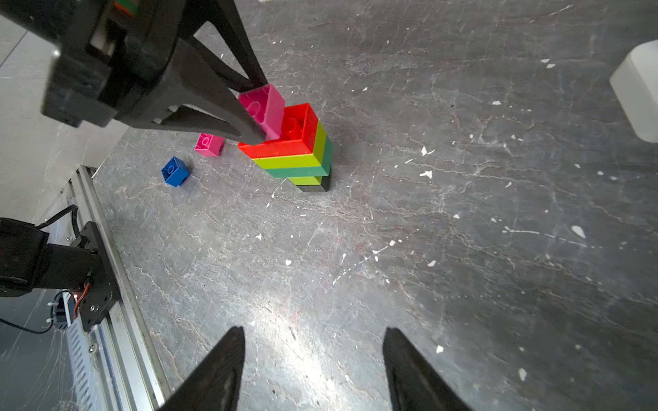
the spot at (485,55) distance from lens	24.2 cm.
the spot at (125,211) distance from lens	42.7 cm.
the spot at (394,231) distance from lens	22.5 cm.
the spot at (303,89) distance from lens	33.6 cm.
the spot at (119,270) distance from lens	38.1 cm.
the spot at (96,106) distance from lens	9.5 cm.
